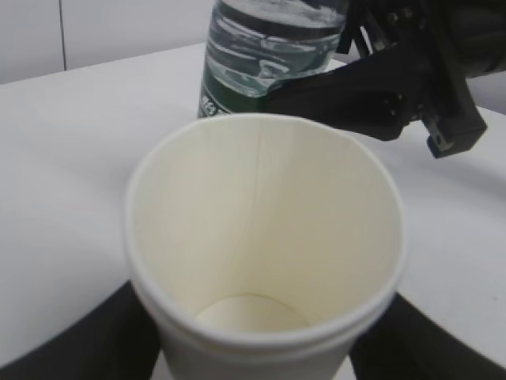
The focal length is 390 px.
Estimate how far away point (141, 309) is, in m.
0.094
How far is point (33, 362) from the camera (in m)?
0.068
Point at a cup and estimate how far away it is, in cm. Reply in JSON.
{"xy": [266, 235], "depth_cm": 13.8}
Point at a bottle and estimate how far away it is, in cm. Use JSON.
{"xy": [266, 43], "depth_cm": 16.7}
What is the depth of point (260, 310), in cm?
15.4
